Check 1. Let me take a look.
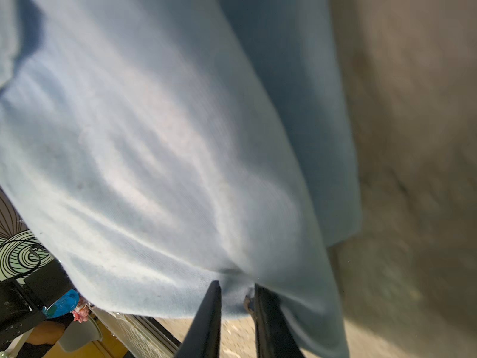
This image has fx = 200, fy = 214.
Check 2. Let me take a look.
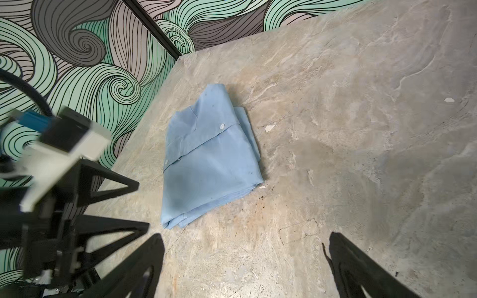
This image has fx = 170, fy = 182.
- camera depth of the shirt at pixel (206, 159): 34.1 centimetres
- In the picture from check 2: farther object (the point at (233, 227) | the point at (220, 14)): The point at (220, 14)
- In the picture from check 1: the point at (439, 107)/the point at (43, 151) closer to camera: The point at (439, 107)
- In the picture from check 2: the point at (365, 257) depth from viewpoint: 7.4 centimetres
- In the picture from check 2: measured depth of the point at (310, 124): 29.5 centimetres
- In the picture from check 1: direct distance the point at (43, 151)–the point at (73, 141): 2.2 centimetres
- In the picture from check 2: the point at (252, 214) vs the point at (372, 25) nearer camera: The point at (252, 214)
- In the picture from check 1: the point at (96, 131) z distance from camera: 6.3 centimetres
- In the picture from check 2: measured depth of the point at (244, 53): 50.1 centimetres
